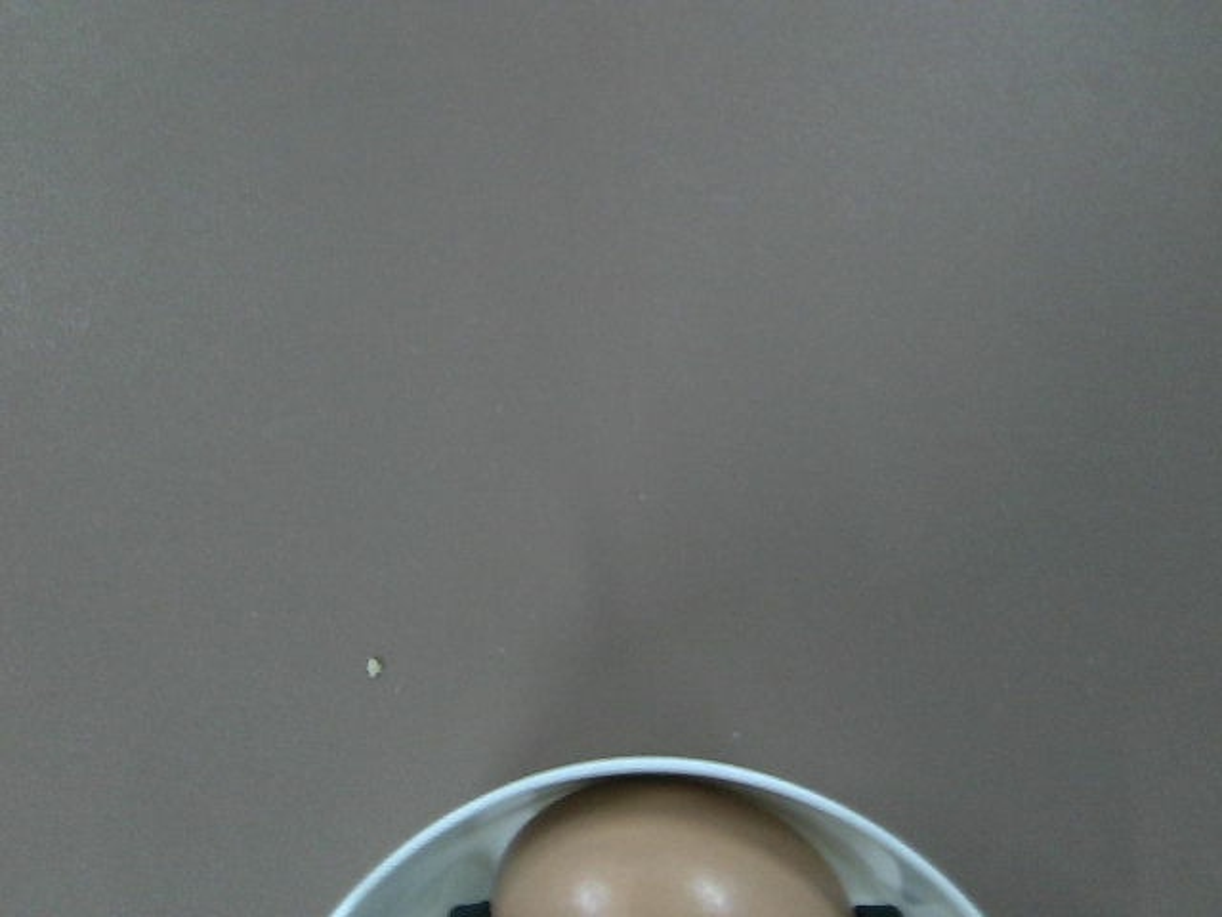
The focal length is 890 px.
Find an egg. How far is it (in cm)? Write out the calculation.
Pixel: (638, 845)
Edges: (510, 847), (812, 847)
Apparent size = 812 - 510 = 302 px
True size ~ 5.3 cm
Distance from the camera = focal length * true size / apparent size = 890 * 5.3 / 302 = 15.6 cm
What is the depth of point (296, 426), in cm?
17.8
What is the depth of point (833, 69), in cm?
18.6
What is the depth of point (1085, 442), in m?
0.177
